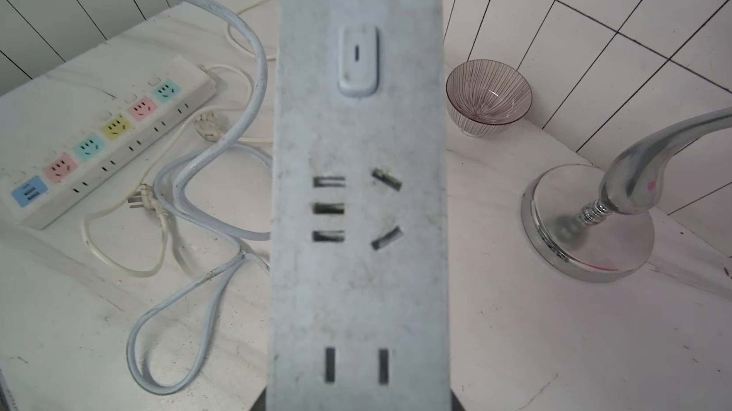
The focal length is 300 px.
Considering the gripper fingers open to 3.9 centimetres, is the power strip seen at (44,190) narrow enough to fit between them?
no

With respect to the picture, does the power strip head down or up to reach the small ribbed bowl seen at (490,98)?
up

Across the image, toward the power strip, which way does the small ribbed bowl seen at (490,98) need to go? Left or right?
left

